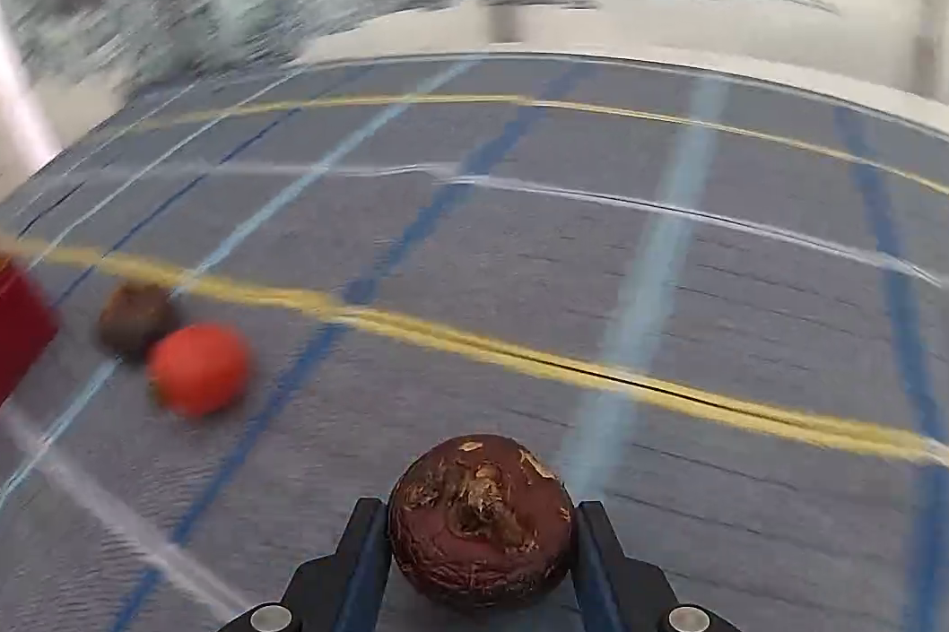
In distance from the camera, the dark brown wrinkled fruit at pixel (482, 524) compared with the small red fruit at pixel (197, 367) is closer.
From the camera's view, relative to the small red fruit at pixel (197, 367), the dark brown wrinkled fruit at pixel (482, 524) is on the right.
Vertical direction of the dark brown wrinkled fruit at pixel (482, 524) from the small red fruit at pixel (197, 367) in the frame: down
